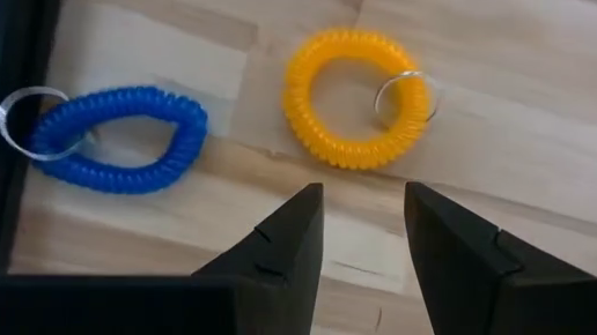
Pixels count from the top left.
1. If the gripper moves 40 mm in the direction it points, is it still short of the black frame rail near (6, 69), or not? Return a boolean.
false
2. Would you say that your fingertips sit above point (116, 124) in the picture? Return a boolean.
False.
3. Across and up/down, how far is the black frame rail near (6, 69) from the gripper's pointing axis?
To center the black frame rail near (6, 69) on the tool axis, the gripper moves 112 mm to the left and 34 mm up.
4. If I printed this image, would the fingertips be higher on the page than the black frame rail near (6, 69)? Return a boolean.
False.
